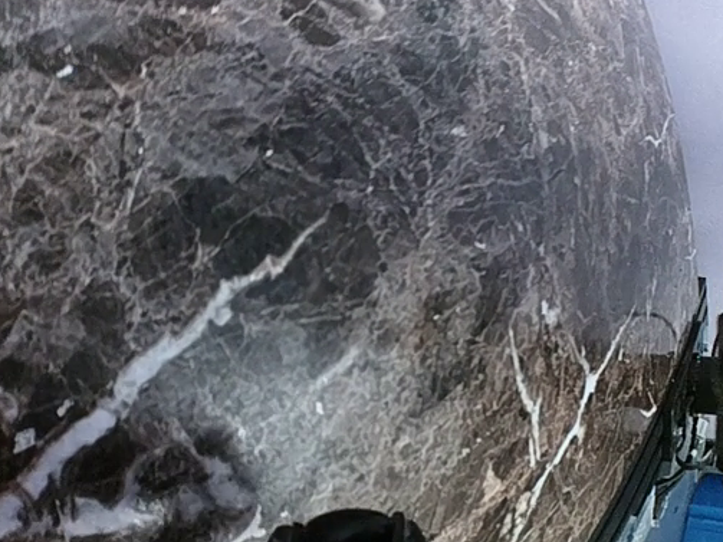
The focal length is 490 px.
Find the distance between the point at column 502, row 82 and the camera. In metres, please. The point at column 502, row 82 sits about 0.191 m away.
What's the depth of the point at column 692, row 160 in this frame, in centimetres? Somewhere near 55.7 cm.
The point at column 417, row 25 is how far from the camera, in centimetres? I'd say 15.4 cm.
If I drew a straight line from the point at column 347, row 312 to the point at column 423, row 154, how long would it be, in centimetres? ~5.8 cm
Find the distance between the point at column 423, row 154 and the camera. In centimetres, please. Roughly 15.1 cm from the viewpoint.
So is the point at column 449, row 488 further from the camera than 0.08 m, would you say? yep
